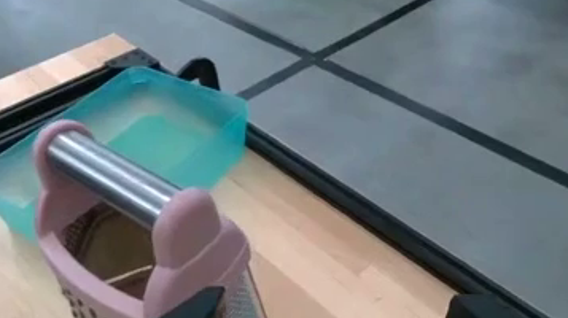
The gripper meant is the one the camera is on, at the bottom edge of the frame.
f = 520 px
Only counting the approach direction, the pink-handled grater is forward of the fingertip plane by 21.4cm.
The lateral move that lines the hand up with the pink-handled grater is 12.9cm to the left.
